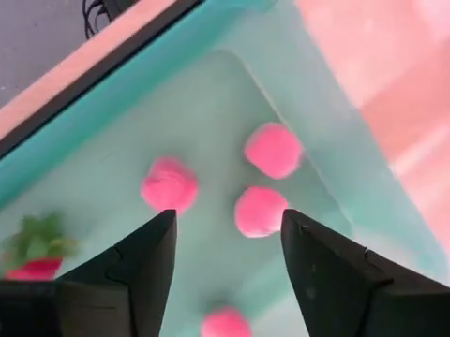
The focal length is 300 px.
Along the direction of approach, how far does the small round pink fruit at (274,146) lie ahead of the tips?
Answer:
Approximately 7.1 centimetres.
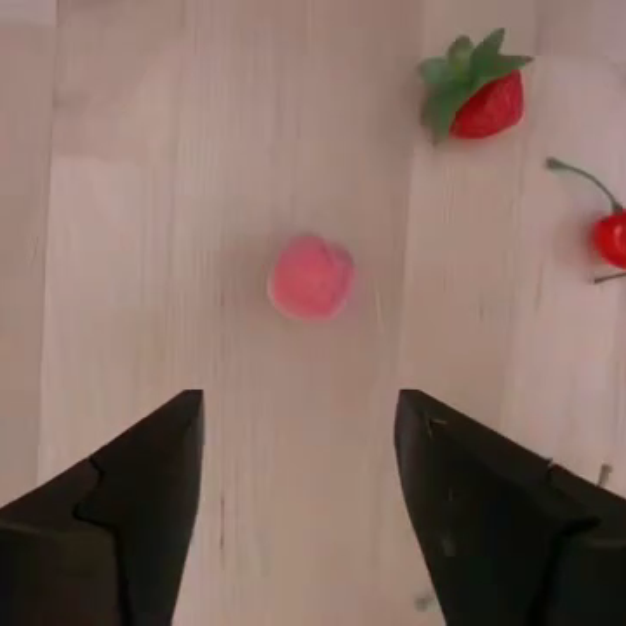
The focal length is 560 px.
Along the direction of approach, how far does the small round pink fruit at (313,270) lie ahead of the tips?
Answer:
Approximately 9.7 centimetres.
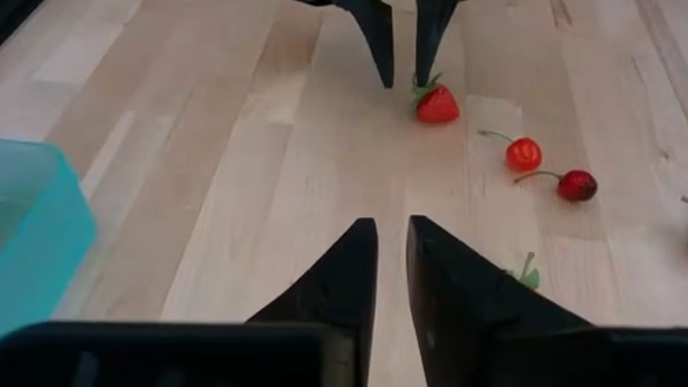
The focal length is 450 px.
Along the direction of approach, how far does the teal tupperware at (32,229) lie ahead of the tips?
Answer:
Approximately 11.3 centimetres.
